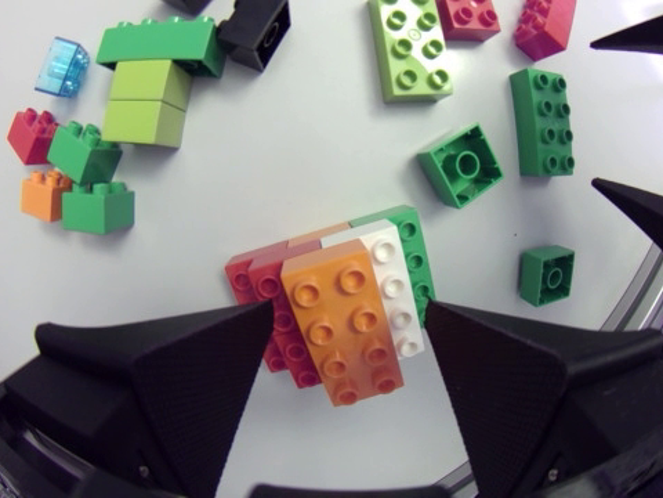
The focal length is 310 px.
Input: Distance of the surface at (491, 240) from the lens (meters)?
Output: Approximately 0.168 m.
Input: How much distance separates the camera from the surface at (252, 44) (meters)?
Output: Roughly 0.106 m.
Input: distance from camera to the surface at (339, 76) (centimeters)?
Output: I'd estimate 14.1 cm.
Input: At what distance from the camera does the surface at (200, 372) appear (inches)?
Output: About 2.8 in from the camera.
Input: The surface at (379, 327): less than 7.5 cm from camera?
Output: nope
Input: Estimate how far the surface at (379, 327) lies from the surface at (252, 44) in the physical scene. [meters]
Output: Looks like 0.122 m.
